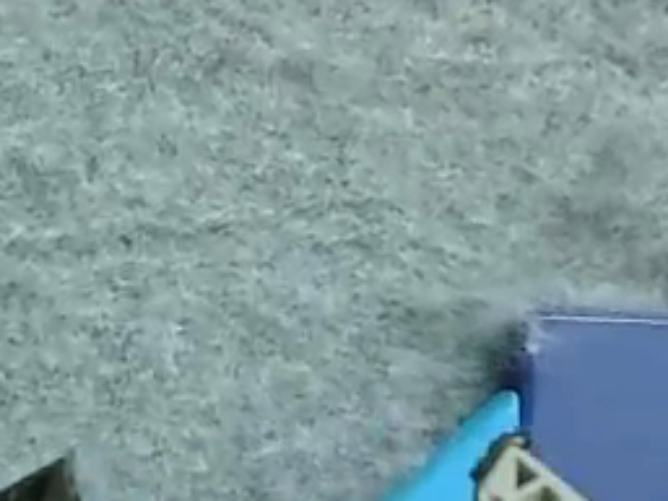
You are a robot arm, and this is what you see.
What distance is the point at 266,151 from the camera at? Use mm. Format: JSON
Answer: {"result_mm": 172}
Between the point at 146,284 and the point at 635,499, how far is it? Use mm. Format: JSON
Answer: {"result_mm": 73}
What distance is there between the point at 222,232 and the point at 266,151? Use mm. Format: JSON
Answer: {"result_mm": 13}
Which is closer to the camera if you compare the point at 549,486 and the point at 222,232? Format: JSON
Answer: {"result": "point at 549,486"}
